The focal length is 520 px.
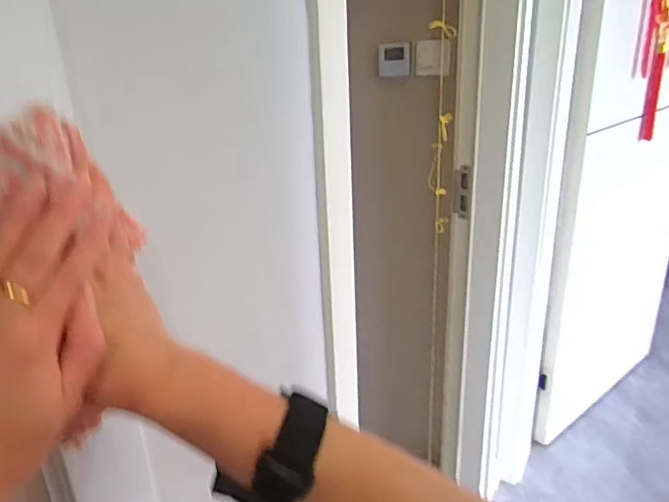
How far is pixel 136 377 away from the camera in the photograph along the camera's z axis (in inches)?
10.09

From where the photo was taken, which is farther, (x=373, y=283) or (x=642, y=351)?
(x=642, y=351)

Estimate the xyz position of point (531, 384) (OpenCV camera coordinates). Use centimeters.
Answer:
(65.4, 45.2, 191.1)

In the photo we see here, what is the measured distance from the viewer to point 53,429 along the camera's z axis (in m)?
0.23

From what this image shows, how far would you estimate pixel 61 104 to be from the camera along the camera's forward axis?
0.859 ft

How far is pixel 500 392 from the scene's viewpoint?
5.689 feet

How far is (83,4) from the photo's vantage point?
432mm

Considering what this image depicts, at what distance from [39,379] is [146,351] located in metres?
0.06

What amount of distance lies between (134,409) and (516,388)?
1.72 m

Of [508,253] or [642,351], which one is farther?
[642,351]

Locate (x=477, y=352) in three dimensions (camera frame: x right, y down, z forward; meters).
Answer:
(0.412, 0.300, 1.642)

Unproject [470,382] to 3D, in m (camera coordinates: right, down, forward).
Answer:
(0.405, 0.406, 1.701)

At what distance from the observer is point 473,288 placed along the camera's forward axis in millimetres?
1564

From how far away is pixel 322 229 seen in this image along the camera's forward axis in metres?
0.57

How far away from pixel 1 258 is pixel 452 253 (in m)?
1.44

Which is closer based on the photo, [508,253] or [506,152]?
[506,152]

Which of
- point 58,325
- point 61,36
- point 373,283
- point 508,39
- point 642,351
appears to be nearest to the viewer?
point 58,325

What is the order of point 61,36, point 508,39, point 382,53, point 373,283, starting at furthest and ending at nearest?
1. point 373,283
2. point 382,53
3. point 508,39
4. point 61,36

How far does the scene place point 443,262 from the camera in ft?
5.28

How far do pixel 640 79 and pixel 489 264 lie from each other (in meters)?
0.82

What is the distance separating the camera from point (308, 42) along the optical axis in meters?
0.49

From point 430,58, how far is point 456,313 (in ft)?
2.40

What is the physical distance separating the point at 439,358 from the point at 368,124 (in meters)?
0.87
